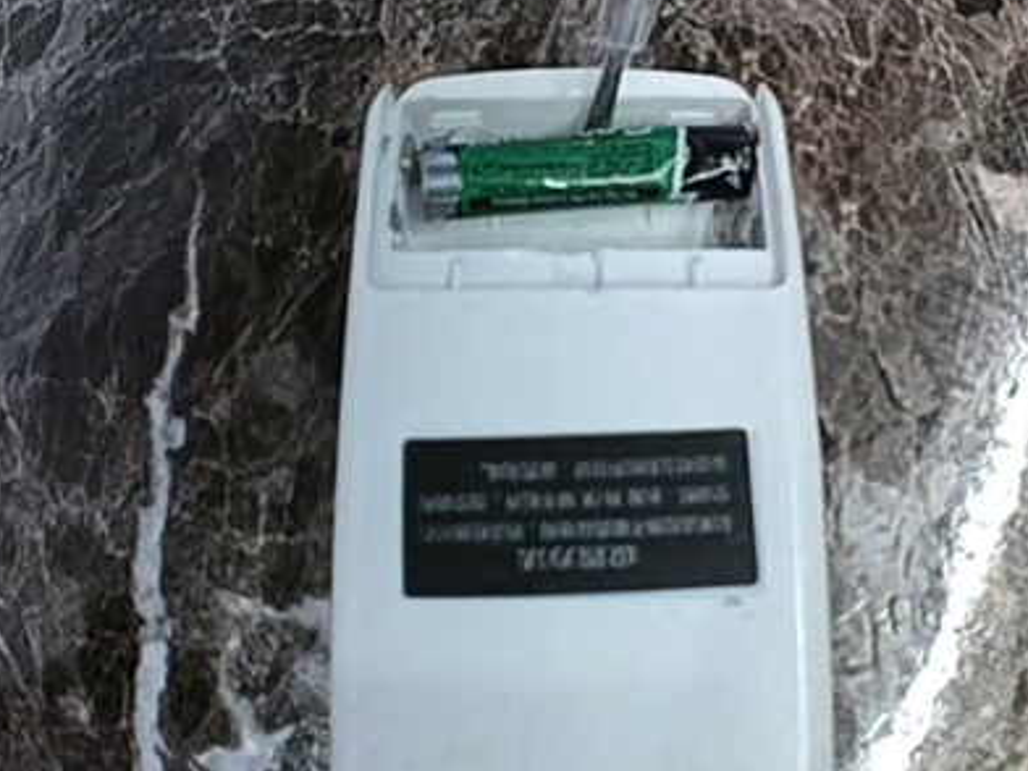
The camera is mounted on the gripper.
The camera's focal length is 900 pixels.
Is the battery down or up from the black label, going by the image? up
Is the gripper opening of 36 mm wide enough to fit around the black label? yes
